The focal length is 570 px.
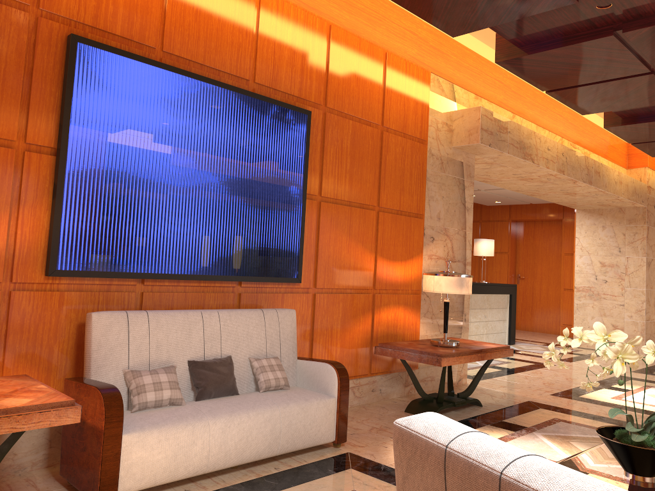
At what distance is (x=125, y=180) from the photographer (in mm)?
3623

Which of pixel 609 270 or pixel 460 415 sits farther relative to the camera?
pixel 609 270

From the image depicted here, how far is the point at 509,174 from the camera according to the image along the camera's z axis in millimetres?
8096

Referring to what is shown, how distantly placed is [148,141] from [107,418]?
1.77 metres

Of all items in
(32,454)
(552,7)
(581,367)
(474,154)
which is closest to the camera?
(32,454)

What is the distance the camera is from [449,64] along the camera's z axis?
6502 millimetres

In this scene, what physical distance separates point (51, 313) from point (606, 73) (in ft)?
17.0

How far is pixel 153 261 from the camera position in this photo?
12.3 feet

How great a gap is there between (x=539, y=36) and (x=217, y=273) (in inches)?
134

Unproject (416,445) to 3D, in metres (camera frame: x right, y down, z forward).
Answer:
(0.18, 0.46, 1.17)

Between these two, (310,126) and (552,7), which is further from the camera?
(310,126)

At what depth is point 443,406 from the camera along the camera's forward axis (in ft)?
16.6

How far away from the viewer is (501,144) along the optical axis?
6652mm

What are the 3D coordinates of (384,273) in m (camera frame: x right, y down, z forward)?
(0.56, 0.50, 5.56)

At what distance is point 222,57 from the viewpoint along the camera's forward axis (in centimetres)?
423

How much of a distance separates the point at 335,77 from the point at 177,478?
3482 mm

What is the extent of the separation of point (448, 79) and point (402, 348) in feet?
10.5

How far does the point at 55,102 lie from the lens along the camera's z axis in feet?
11.1

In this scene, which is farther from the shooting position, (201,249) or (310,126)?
(310,126)

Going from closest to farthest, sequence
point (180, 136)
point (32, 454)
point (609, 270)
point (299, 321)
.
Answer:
point (32, 454) → point (180, 136) → point (299, 321) → point (609, 270)

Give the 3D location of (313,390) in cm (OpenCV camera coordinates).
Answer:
(-11, 123, 416)

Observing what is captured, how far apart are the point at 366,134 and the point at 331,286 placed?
4.89 feet

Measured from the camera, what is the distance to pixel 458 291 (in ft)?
16.6
